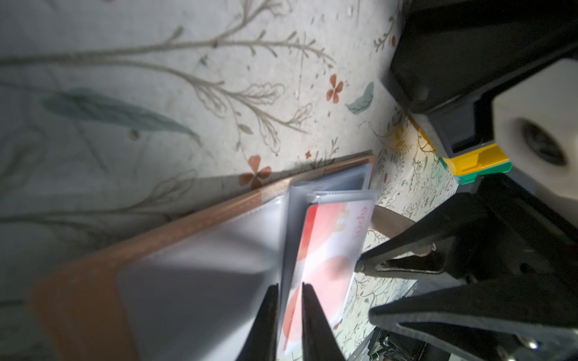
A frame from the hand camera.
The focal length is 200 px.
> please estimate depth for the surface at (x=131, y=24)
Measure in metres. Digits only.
0.045
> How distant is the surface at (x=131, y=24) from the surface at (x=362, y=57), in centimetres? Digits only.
9.7
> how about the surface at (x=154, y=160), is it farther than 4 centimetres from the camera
Yes.
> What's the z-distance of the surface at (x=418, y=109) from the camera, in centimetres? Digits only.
10.3
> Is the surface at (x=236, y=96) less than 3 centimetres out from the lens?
No.
